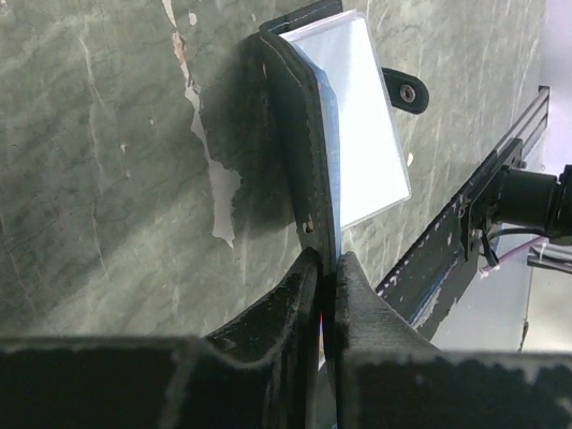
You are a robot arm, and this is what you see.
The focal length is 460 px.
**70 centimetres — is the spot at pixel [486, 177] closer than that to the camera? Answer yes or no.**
yes

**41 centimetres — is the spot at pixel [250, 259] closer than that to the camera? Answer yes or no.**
yes

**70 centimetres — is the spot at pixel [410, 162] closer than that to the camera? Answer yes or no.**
yes

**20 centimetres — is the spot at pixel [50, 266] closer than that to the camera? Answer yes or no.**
yes

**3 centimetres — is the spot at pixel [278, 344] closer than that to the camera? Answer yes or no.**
no

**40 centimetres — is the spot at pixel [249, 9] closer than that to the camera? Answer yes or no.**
yes

